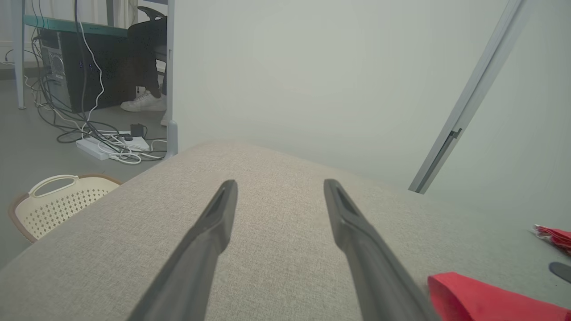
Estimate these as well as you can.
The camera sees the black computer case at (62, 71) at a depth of 1.00 metres.
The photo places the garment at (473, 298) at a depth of 0.21 metres.
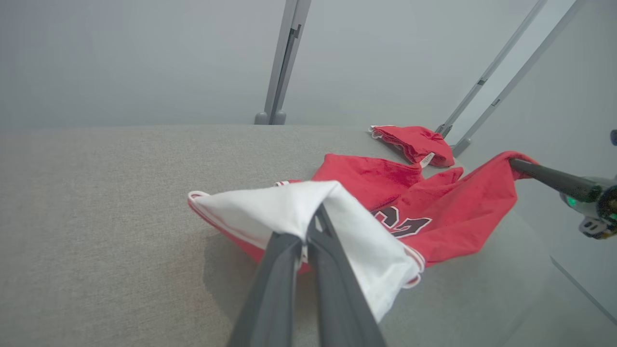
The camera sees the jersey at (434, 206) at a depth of 0.29 metres.
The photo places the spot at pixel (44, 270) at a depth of 0.20 metres.
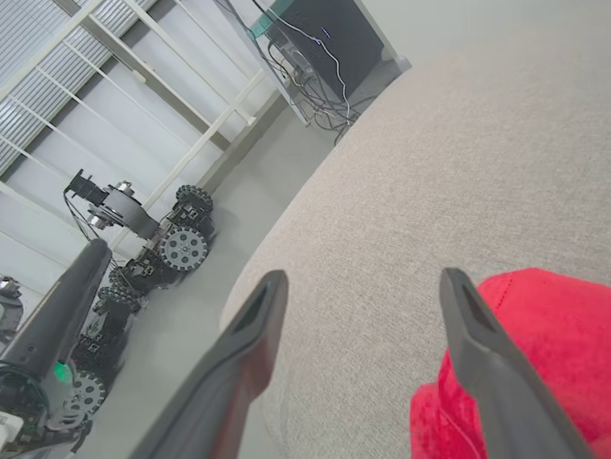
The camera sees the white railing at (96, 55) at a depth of 2.16 metres.
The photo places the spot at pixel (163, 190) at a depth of 2.39 metres.
